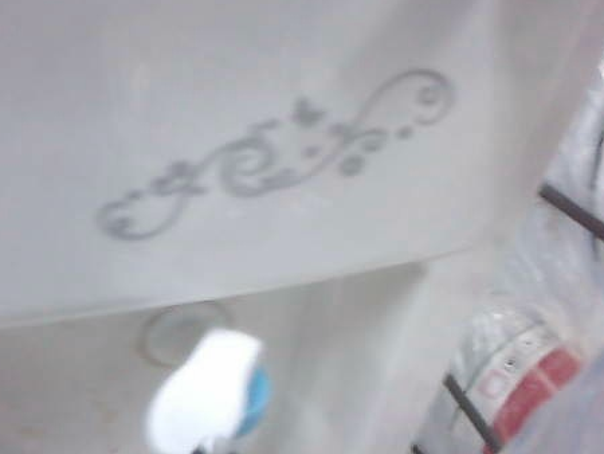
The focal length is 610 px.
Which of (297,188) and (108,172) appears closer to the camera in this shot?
(108,172)

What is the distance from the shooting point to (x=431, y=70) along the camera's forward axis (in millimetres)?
142

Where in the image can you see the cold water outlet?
(247,398)

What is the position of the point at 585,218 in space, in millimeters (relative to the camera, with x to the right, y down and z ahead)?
(185, -6, 412)

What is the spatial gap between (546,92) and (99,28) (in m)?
0.112

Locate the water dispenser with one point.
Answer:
(165,58)

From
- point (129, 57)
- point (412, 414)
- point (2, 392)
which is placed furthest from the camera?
point (412, 414)

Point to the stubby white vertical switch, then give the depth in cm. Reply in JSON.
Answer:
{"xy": [197, 407], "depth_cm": 14.0}

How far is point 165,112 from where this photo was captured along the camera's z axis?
0.122 metres

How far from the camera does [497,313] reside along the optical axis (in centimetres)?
60.3

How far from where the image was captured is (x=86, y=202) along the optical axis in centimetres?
12.7

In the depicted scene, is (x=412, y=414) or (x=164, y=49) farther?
(x=412, y=414)

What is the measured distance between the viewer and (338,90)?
0.135 m

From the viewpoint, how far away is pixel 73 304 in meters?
0.142

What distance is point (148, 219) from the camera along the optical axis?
0.446 feet

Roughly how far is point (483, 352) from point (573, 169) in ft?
0.731

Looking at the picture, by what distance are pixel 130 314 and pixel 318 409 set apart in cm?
9.2

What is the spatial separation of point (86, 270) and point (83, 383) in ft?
0.296

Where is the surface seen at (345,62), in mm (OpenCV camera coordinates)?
(9, -36, 132)

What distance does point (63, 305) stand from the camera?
0.141 meters
